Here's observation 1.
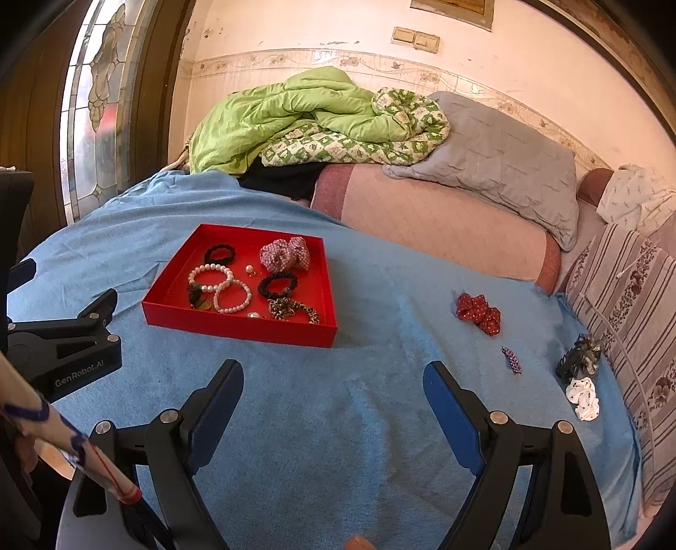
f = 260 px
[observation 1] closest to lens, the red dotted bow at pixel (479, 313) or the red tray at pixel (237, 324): red tray
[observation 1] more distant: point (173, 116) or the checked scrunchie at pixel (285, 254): point (173, 116)
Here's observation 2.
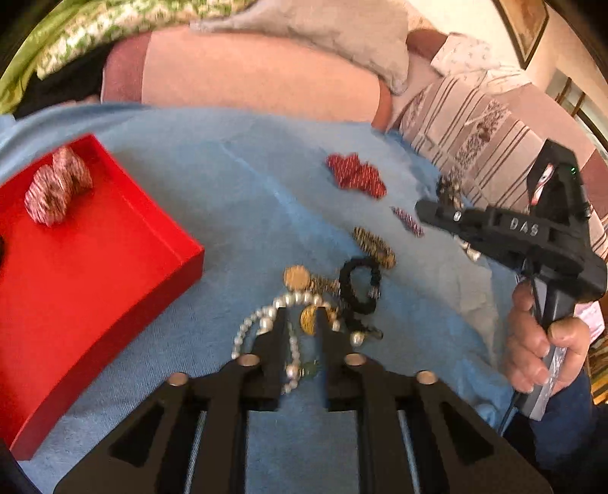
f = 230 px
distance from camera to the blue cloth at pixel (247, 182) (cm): 25.8
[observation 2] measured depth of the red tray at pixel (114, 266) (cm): 13.9
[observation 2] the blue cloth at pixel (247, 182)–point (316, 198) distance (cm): 8.7
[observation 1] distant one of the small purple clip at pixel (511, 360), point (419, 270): point (419, 270)
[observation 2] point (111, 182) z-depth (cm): 17.6
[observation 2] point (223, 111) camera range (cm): 37.2
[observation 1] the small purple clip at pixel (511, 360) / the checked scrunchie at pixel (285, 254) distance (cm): 40.5
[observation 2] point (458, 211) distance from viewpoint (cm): 14.7
